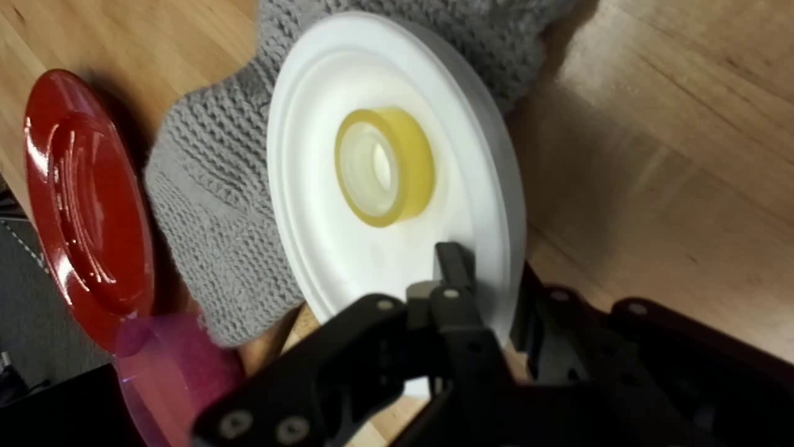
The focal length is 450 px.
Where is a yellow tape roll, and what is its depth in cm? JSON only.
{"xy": [384, 156], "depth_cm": 16.9}
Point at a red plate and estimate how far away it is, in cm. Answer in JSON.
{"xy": [84, 185], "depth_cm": 44.4}
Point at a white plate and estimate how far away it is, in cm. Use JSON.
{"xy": [368, 63], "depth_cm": 15.6}
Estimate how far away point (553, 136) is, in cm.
17.2
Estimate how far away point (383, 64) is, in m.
0.147
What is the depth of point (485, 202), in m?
0.124
